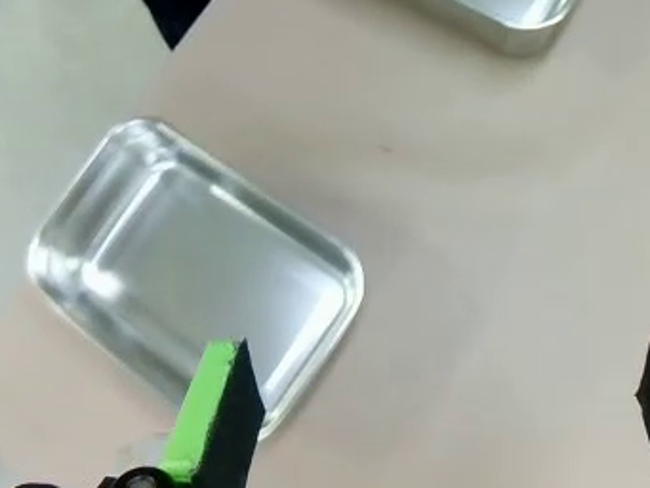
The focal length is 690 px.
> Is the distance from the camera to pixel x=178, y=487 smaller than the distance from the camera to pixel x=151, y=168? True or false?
true
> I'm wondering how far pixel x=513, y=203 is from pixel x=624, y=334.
10.7 centimeters
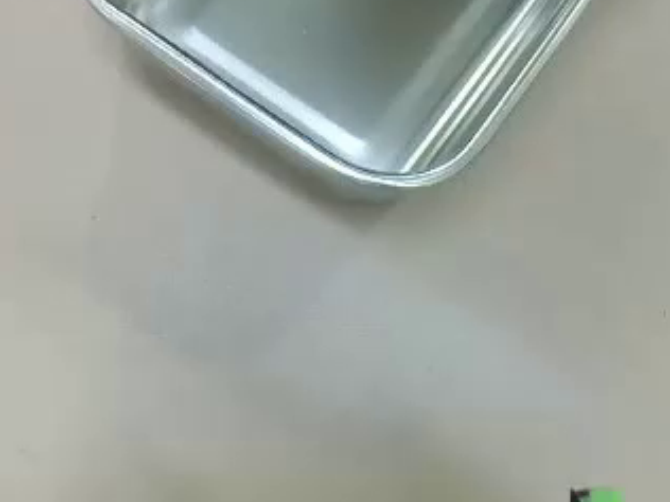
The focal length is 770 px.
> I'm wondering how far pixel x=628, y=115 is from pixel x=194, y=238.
15.7 centimeters
